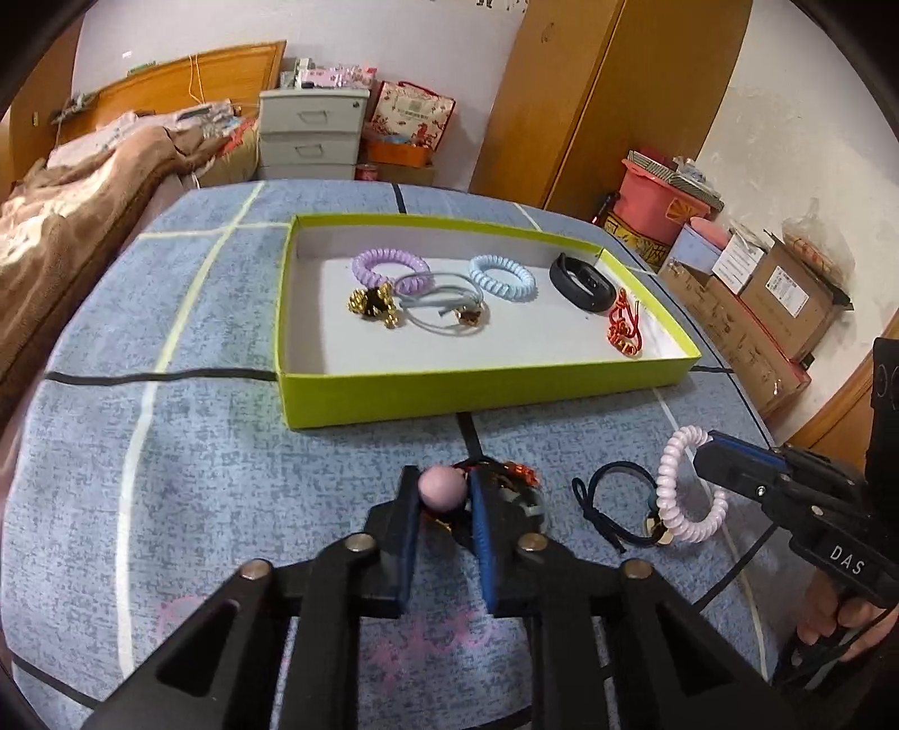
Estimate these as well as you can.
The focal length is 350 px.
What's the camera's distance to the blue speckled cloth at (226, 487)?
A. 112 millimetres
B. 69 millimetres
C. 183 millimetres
A. 112 millimetres
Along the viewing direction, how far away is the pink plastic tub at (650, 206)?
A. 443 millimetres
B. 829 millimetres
B. 829 millimetres
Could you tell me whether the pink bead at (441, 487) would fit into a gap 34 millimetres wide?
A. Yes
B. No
A. Yes
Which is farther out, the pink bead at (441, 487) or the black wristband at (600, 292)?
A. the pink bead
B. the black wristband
B. the black wristband
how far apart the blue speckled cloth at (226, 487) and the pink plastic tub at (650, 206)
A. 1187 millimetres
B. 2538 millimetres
A. 1187 millimetres
